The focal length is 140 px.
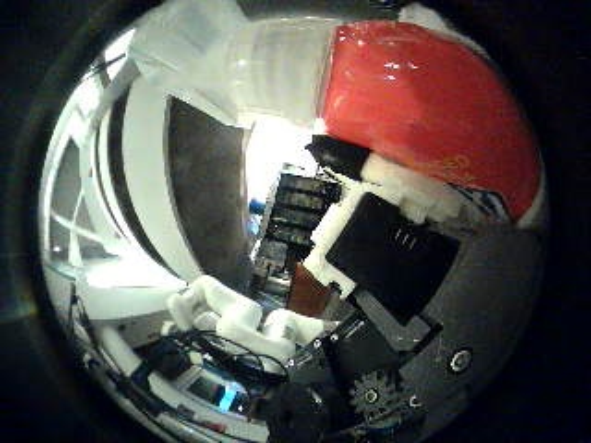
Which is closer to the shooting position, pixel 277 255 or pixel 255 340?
pixel 255 340

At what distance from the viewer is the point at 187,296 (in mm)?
323

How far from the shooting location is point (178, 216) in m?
1.48

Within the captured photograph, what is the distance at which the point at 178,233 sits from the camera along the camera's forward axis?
1.58m

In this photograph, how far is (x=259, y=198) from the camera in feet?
13.09

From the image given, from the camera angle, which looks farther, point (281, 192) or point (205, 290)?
point (281, 192)

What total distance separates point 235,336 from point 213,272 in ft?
9.46

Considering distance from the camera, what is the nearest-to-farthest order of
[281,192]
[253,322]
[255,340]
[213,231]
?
1. [255,340]
2. [253,322]
3. [213,231]
4. [281,192]

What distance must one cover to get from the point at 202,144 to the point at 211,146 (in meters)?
0.19

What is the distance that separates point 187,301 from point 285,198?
12.161ft

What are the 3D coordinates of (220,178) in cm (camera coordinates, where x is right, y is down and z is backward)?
(-121.4, -68.2, -214.5)

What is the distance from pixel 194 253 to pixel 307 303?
7.639ft

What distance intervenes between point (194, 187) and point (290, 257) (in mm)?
3116

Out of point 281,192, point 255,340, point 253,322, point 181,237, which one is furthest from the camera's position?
point 281,192

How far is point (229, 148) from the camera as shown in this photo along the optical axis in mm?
2103

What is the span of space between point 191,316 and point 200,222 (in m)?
2.03

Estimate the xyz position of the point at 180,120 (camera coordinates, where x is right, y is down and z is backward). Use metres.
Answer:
(-1.219, -1.056, -1.031)

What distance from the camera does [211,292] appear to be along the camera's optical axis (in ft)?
1.16

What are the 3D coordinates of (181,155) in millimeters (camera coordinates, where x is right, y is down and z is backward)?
(-1287, -728, -1264)

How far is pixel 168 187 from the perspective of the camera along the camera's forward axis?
1.23 metres

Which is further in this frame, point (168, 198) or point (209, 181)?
point (209, 181)

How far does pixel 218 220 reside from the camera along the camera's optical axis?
94.84 inches

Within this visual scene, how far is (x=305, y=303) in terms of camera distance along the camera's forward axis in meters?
2.64
